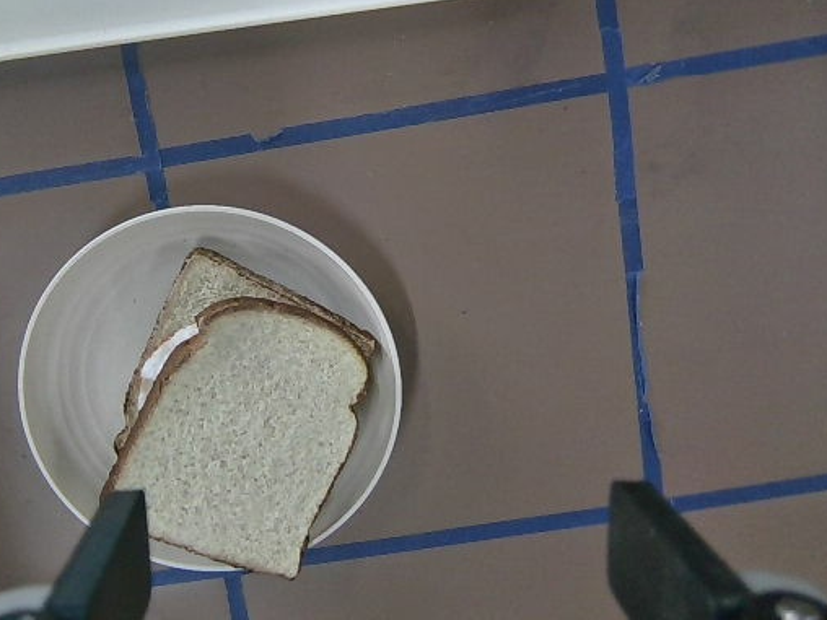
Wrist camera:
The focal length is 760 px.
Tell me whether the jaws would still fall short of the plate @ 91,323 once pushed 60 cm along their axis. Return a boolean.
false
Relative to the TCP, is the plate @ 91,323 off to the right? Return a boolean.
false
